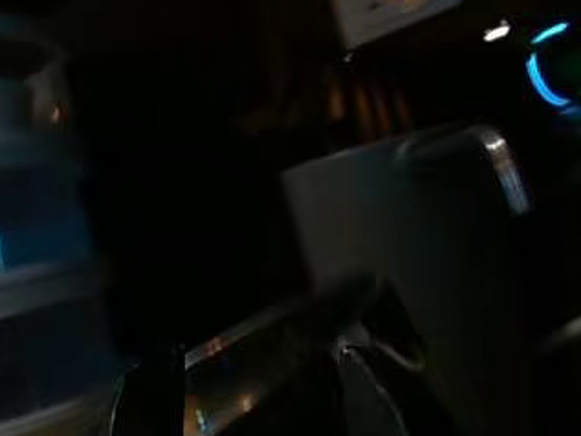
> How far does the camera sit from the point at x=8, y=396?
Approximately 51.1 centimetres.
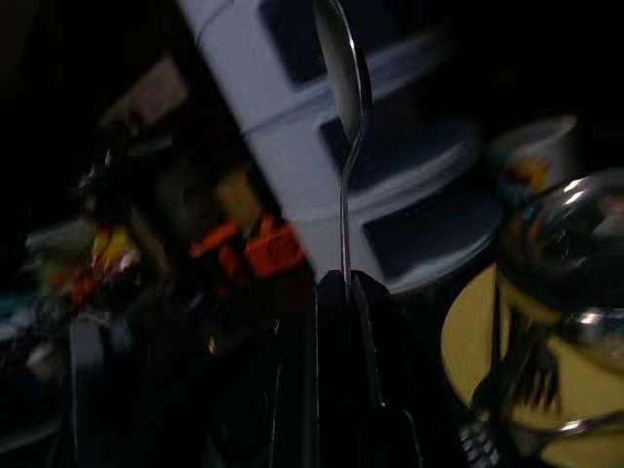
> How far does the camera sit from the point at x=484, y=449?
Approximately 20.8 centimetres.
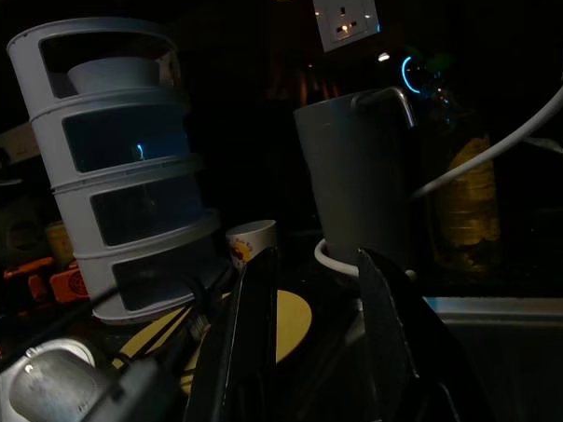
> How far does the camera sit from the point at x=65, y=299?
Approximately 71.2 centimetres.
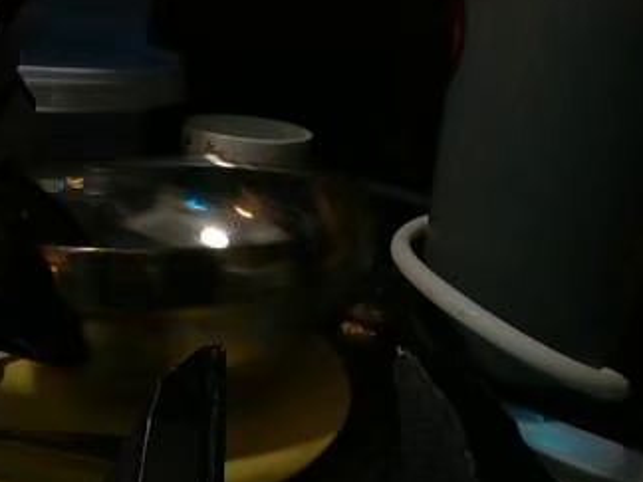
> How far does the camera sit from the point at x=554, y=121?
Approximately 36.1 centimetres.
